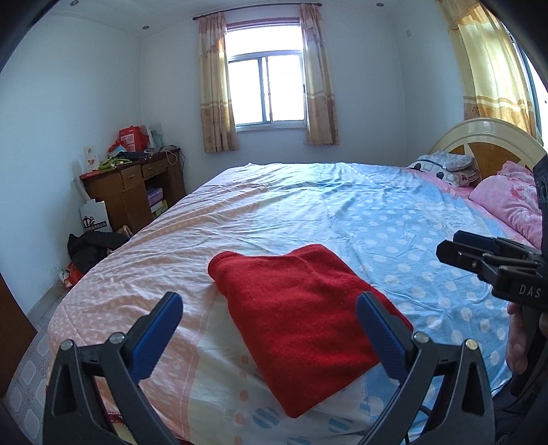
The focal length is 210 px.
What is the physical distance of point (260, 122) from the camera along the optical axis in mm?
2192

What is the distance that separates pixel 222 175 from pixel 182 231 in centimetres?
86.6

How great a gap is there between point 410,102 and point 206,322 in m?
2.791

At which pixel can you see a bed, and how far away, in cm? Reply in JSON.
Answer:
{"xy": [343, 205], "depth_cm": 66.2}

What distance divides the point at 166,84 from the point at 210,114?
867 millimetres

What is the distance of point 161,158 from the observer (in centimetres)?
193.5

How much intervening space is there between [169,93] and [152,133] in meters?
0.574

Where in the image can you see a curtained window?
(267, 92)

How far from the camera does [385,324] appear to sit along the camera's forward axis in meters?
0.074

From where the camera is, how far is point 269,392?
0.583 ft

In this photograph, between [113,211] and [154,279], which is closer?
[154,279]

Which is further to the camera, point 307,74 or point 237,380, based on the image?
point 307,74

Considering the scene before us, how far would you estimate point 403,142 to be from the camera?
1.968 meters

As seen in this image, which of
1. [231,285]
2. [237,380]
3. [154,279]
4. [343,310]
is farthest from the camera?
[154,279]

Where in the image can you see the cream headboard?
(486, 134)

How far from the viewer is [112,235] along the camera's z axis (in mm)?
1382

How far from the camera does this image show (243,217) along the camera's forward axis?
0.627m

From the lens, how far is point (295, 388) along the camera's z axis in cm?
15.1

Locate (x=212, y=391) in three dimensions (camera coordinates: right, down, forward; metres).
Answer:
(-0.062, 0.179, 0.179)

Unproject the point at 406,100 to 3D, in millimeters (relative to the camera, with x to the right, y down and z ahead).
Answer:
(1682, -1598, 1727)
